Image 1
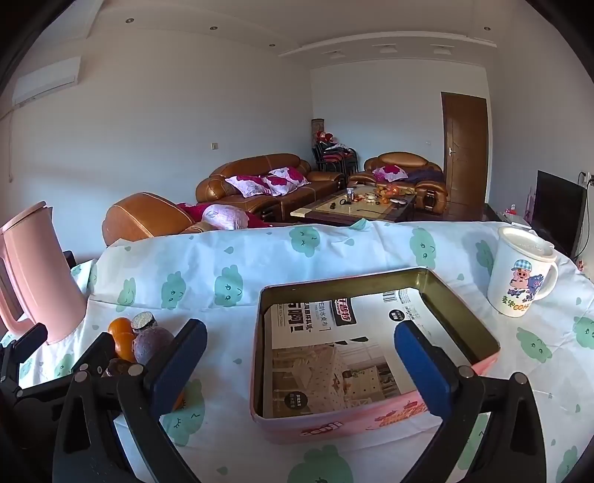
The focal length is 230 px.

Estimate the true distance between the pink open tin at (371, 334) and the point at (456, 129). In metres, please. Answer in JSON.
{"estimate_m": 4.48}

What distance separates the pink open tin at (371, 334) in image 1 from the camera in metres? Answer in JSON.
{"estimate_m": 0.22}

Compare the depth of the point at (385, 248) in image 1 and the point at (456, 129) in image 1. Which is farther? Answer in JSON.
{"estimate": "point at (456, 129) in image 1"}

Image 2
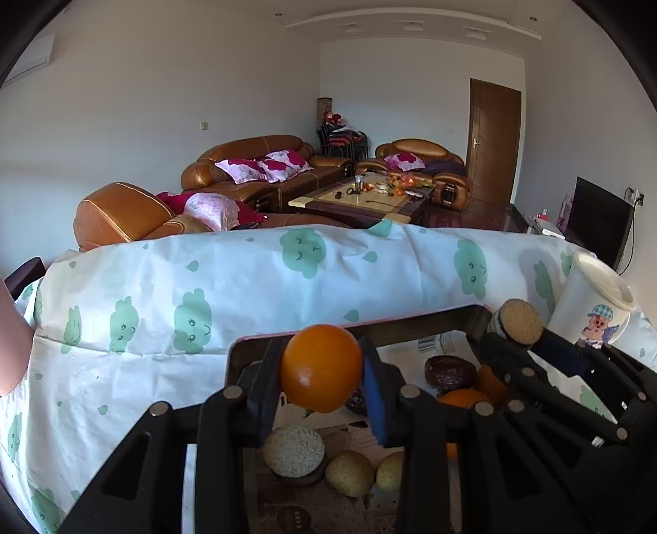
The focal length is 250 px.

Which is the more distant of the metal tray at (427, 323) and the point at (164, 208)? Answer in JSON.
{"estimate": "point at (164, 208)"}

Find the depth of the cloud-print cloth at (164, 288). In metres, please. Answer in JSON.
{"estimate_m": 0.22}

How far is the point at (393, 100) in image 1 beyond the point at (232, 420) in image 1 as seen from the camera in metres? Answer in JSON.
{"estimate_m": 3.08}

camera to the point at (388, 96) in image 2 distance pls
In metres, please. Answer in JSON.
{"estimate_m": 3.20}

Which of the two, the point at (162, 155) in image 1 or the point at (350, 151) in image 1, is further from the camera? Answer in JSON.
{"estimate": "point at (350, 151) in image 1"}

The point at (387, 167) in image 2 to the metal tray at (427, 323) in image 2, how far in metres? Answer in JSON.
{"estimate_m": 3.34}

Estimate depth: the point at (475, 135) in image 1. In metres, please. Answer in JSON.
{"estimate_m": 2.73}

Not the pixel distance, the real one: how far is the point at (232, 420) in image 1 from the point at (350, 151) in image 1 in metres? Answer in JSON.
{"estimate_m": 4.40}

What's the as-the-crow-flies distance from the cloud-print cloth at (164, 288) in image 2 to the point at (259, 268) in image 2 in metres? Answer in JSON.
{"estimate_m": 0.10}

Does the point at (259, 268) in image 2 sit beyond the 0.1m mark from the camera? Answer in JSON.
{"estimate": true}

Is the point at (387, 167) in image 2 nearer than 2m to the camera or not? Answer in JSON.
{"estimate": false}

